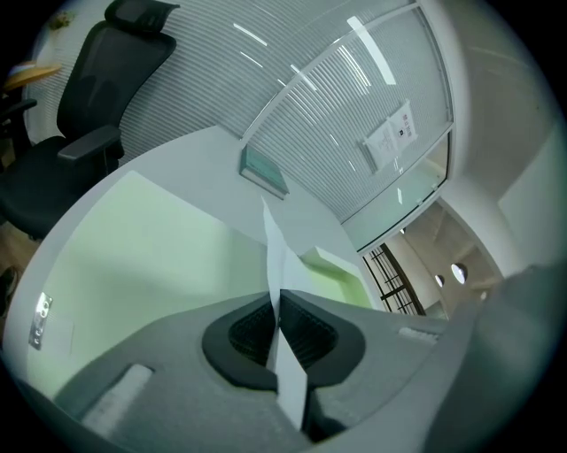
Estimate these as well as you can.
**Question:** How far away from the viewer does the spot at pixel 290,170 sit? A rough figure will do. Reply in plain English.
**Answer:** The camera sees the spot at pixel 290,170 at a depth of 78 cm.

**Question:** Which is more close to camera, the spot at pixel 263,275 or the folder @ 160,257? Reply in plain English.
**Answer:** In this photo, of the spot at pixel 263,275 and the folder @ 160,257, the one closer to the camera is the folder @ 160,257.

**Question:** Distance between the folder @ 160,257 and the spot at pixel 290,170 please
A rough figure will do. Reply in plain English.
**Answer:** A straight line from the folder @ 160,257 to the spot at pixel 290,170 would be 79 cm long.

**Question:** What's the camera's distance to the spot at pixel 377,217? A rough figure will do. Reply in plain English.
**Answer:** The z-distance from the camera to the spot at pixel 377,217 is 130 cm.

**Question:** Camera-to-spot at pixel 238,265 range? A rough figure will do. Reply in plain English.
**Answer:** The picture puts the spot at pixel 238,265 at a depth of 16 cm.

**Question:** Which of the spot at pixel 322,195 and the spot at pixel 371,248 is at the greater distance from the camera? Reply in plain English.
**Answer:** Measured from the camera, the farther of the spot at pixel 322,195 and the spot at pixel 371,248 is the spot at pixel 371,248.

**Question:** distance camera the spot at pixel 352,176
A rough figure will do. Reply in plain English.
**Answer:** Along the camera's viewing axis, the spot at pixel 352,176 is 88 cm out.

